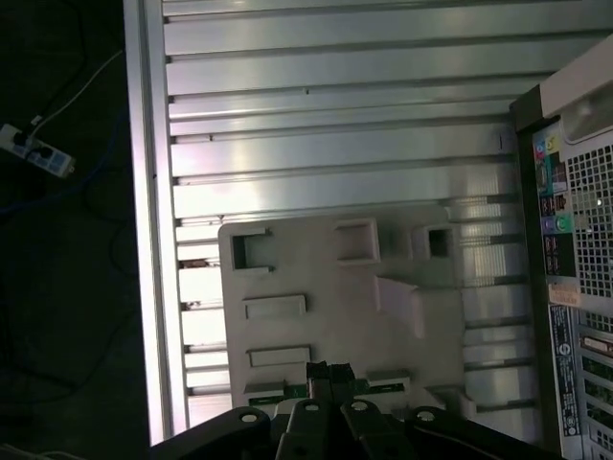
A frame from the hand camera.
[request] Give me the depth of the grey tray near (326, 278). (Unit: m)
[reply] 0.351 m
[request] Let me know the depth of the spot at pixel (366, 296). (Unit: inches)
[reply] 13.8 in
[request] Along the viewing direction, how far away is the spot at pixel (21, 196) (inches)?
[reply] 45.1 in
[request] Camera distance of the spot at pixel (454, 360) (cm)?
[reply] 35.3 cm
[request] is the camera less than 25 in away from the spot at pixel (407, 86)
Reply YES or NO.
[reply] YES
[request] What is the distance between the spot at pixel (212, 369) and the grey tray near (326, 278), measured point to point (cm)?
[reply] 13.7 cm
